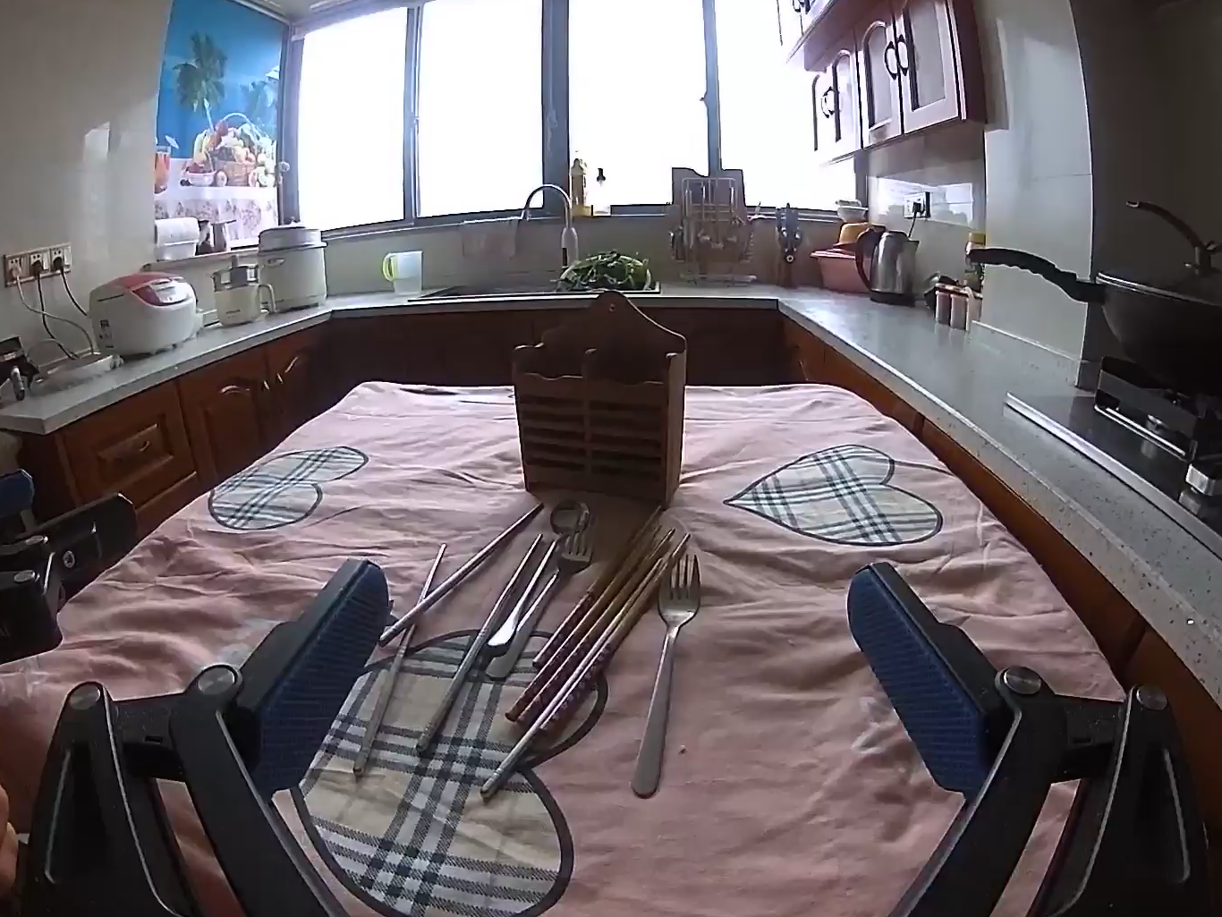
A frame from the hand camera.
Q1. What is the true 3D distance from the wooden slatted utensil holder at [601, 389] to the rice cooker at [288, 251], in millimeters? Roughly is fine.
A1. 1695

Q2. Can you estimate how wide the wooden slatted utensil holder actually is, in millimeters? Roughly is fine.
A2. 153

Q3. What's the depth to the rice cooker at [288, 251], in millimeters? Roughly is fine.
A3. 1629

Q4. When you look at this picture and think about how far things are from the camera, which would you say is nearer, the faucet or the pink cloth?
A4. pink cloth

